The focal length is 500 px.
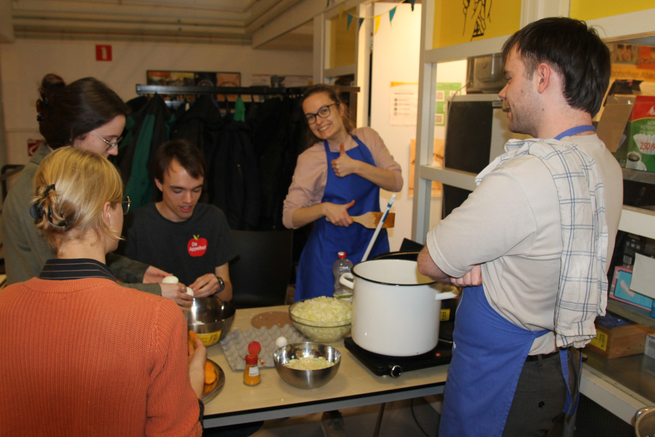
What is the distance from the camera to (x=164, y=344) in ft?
3.21

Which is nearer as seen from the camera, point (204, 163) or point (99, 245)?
point (99, 245)

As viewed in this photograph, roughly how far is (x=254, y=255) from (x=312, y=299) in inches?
42.2

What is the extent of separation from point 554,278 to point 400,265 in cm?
68

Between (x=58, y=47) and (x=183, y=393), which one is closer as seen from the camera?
(x=183, y=393)

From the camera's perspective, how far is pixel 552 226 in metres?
1.06

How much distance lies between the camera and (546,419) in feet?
4.19

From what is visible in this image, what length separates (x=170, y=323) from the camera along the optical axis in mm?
996

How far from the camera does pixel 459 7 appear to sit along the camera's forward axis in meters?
2.23

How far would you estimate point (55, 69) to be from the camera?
240 inches

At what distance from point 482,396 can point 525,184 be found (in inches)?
22.3

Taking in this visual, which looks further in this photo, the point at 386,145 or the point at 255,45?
the point at 255,45

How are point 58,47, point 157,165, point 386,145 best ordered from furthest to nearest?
point 58,47
point 386,145
point 157,165

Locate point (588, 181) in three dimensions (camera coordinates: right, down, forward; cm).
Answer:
(56, -8, 107)

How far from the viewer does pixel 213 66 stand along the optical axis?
262 inches

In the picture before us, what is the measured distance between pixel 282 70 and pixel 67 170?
6.22 m

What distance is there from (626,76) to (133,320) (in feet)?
5.24

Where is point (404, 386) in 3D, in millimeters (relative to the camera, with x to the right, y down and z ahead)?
(235, 515, 1527)

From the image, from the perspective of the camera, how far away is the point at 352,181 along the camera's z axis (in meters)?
2.52

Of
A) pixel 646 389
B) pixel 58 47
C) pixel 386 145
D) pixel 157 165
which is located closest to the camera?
pixel 646 389

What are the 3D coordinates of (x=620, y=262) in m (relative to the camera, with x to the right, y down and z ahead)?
(0.95, 0.14, 1.63)

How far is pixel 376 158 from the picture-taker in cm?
265

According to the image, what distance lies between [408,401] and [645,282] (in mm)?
1708
